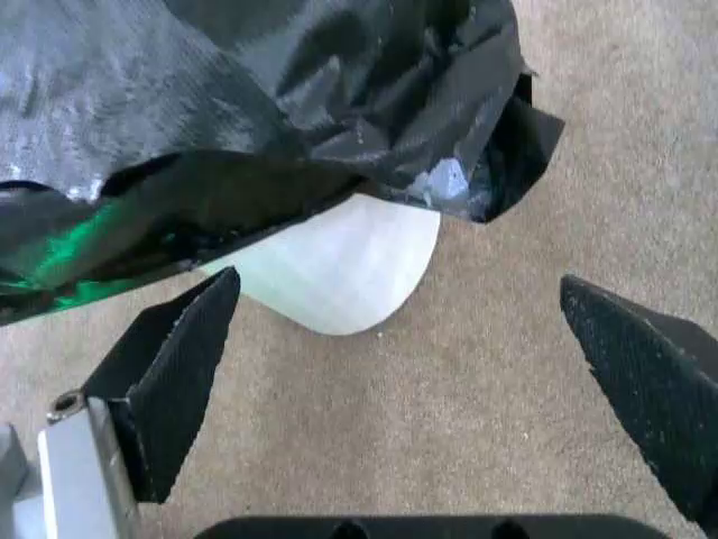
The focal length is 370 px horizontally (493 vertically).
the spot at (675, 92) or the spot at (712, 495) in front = the spot at (712, 495)
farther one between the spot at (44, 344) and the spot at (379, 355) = the spot at (44, 344)
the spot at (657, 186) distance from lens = 32.2 centimeters
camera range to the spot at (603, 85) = 36.2 centimeters
